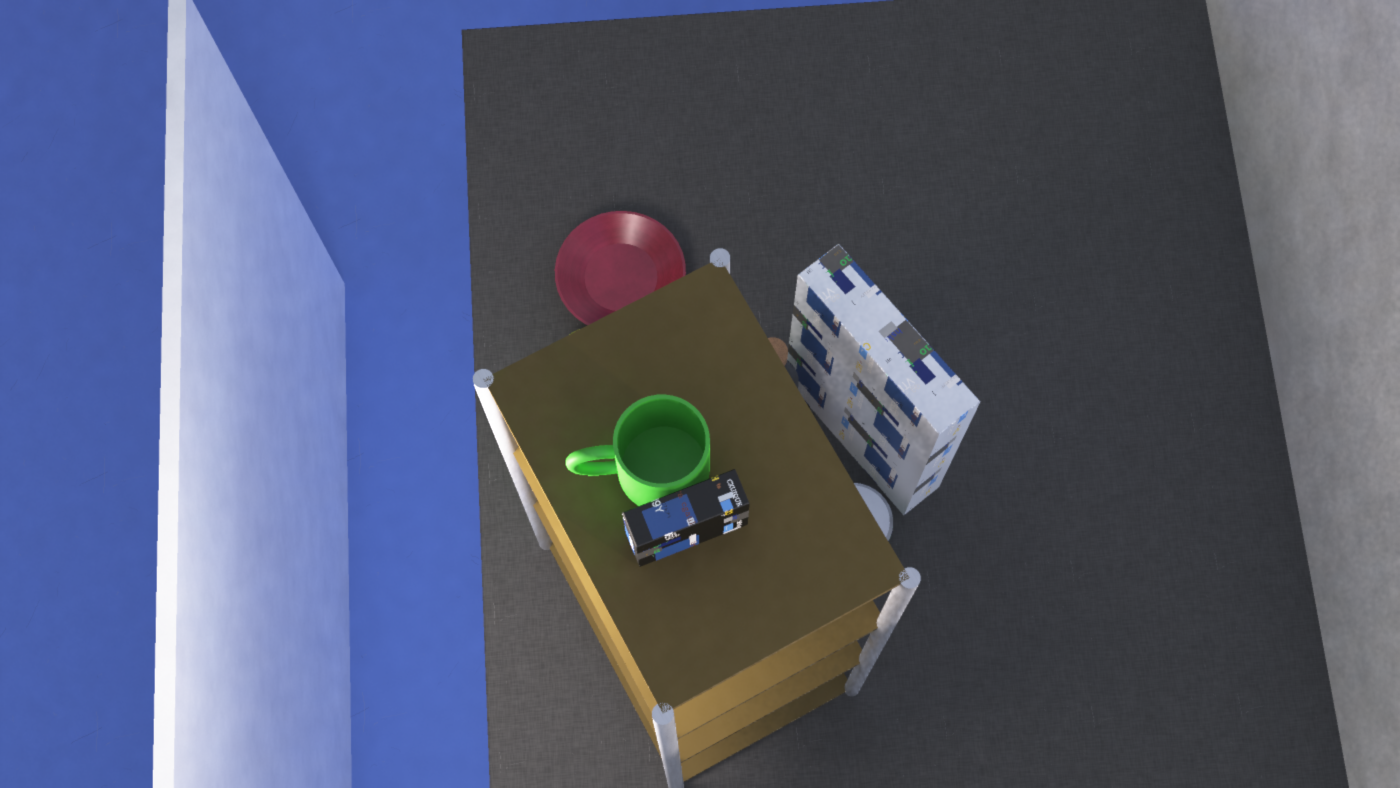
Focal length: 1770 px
Q: Estimate, in the real 3D scene, the distance from the mug at x=652, y=449 to the box at x=686, y=517. Give it in metres.
A: About 0.10 m.
Q: What would a ruler say the box at x=686, y=517 is, lengthwise? Give it in metres.
A: About 0.09 m.
Q: What's the range from the camera to the box at x=686, y=517? Give it in metres.
A: About 1.27 m.
Q: What's the distance to the mug from the camera position? Give it in metres.
A: About 1.35 m.
